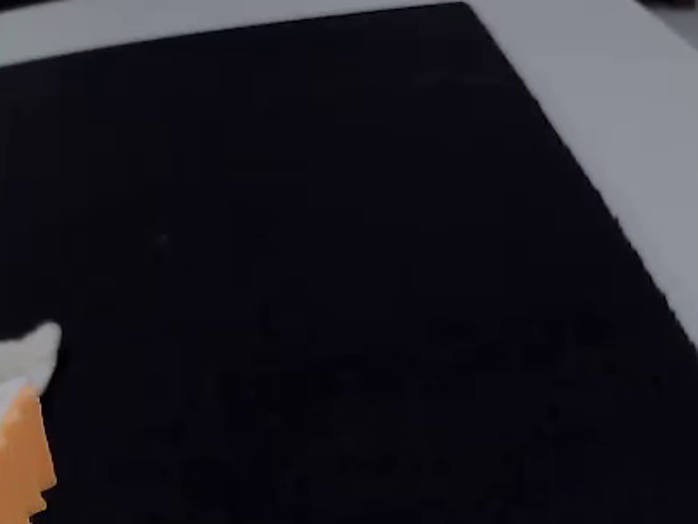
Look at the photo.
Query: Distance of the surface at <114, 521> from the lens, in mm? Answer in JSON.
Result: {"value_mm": 352}
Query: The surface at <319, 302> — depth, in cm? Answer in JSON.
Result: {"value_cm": 46.9}
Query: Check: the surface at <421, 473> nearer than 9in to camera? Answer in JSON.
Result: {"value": false}
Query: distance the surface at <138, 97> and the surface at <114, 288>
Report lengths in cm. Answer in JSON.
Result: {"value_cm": 27.4}
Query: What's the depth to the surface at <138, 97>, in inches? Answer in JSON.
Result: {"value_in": 28.5}
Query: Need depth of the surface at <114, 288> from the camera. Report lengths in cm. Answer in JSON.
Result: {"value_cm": 49.4}
